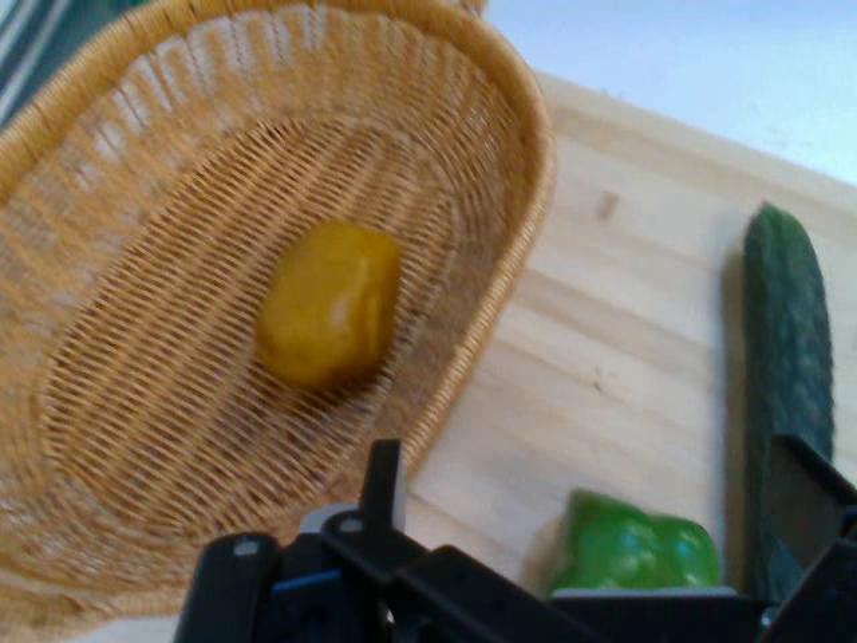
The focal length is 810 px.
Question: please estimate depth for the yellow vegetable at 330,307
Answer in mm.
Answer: 366 mm

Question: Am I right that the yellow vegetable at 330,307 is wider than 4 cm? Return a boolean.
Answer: True

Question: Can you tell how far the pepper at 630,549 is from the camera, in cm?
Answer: 31.6 cm

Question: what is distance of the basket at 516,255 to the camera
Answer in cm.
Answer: 35.5 cm

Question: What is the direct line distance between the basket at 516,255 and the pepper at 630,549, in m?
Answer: 0.130 m

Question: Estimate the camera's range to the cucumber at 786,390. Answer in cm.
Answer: 36.4 cm

